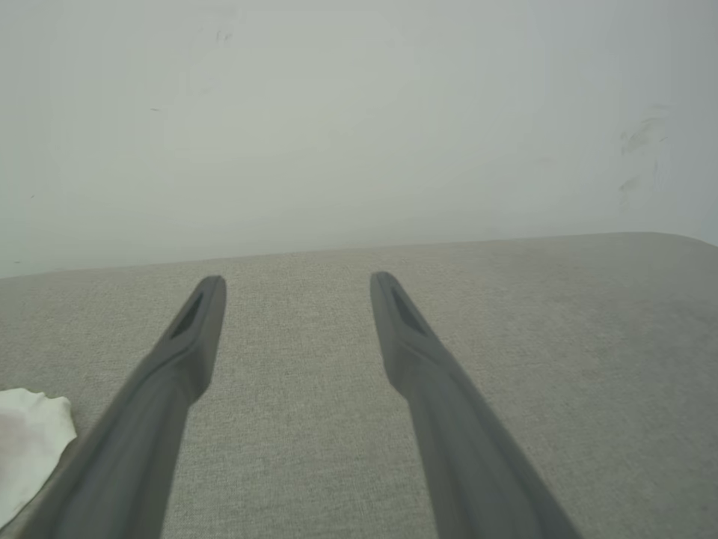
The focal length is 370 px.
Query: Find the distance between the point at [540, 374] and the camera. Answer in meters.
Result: 0.292 m
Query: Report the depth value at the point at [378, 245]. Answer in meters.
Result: 0.683 m
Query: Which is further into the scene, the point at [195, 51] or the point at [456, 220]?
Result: the point at [456, 220]
